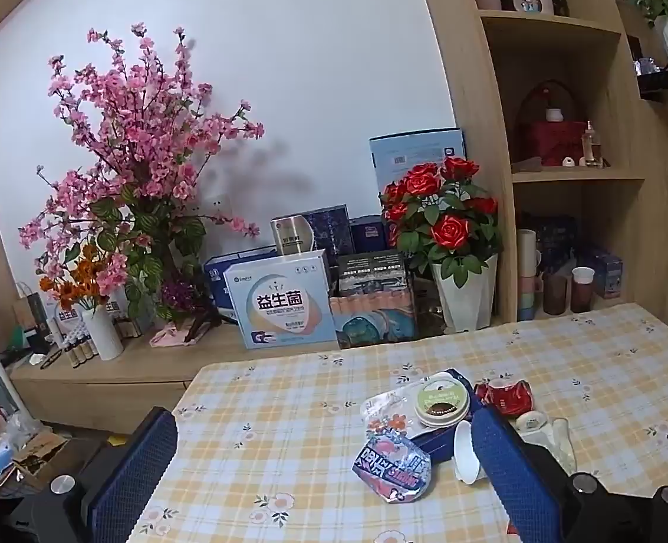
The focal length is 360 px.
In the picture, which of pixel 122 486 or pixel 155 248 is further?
pixel 155 248

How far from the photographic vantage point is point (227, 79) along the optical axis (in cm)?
104.5

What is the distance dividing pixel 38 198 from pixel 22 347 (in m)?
0.708

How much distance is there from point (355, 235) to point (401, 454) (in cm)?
69.8

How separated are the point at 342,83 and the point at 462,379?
2.972 feet

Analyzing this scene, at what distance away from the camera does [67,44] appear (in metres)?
1.008

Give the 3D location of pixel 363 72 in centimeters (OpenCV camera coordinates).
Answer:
(9.5, -61.5, 100.1)

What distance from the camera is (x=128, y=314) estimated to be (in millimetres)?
1148

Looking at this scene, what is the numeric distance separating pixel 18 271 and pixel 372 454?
1964 mm

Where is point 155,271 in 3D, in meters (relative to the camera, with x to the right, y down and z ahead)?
(-0.583, -0.010, 1.089)

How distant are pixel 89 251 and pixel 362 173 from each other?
0.953 metres

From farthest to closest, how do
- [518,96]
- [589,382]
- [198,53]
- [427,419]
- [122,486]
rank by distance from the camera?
1. [198,53]
2. [518,96]
3. [589,382]
4. [427,419]
5. [122,486]

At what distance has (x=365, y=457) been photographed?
478 millimetres

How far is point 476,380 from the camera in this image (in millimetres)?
635

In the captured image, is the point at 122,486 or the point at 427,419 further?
the point at 427,419

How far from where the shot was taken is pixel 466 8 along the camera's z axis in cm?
61.2

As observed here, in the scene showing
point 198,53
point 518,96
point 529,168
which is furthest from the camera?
point 198,53

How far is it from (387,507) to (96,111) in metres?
1.514

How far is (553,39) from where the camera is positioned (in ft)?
2.228

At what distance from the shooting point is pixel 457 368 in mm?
684

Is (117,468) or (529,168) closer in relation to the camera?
(117,468)

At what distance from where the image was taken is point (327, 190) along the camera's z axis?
112.9 centimetres

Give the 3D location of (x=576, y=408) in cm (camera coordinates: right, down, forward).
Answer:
(41.9, 22.2, 48.6)
